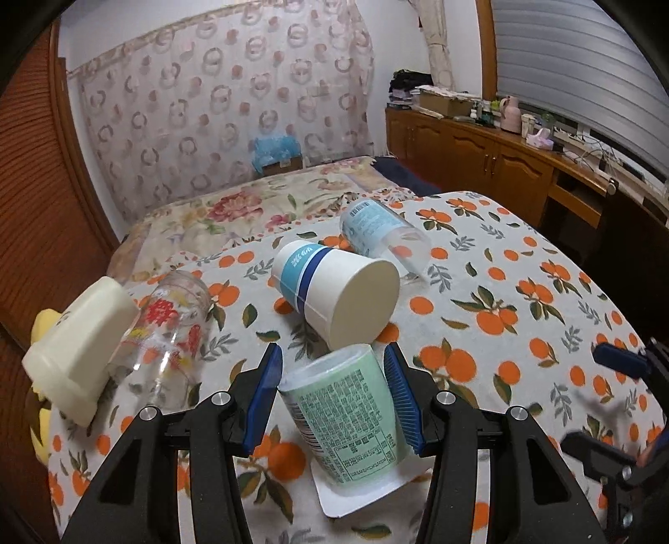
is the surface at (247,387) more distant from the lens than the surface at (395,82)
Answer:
no
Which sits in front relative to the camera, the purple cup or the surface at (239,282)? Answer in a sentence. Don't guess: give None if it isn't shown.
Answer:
None
